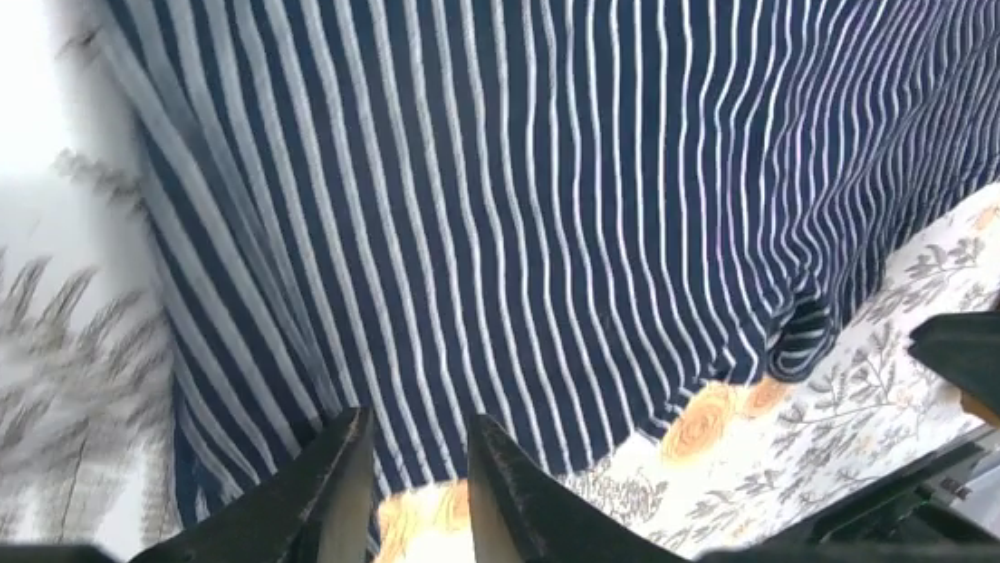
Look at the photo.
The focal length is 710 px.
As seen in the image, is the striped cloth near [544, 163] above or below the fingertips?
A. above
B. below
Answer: A. above
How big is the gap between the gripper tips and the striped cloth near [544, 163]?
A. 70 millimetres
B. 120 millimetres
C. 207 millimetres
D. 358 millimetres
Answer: A. 70 millimetres
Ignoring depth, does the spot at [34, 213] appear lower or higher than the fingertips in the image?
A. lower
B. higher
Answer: B. higher
